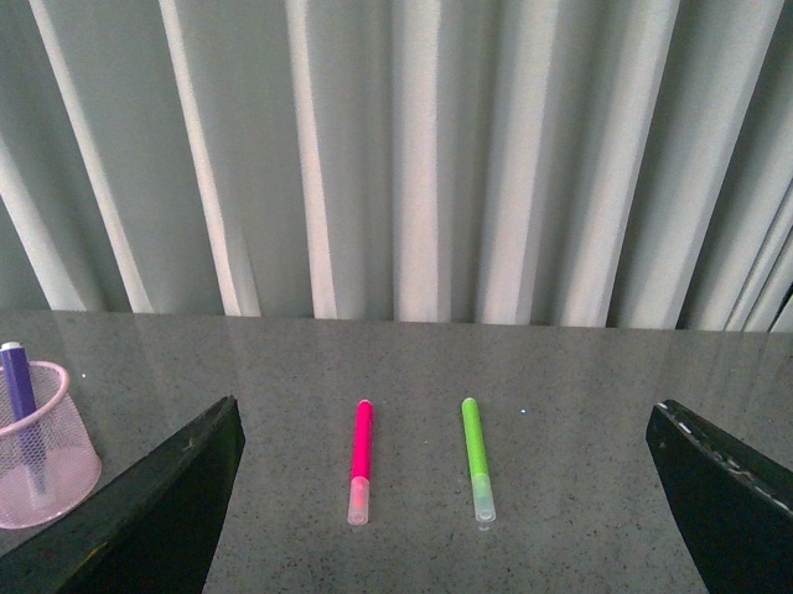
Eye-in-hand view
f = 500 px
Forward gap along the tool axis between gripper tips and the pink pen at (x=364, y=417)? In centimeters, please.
Roughly 28.1 centimeters ahead of the tips.
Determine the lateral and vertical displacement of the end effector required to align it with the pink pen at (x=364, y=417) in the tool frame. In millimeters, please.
You'd move 40 millimeters to the left and 264 millimeters down.
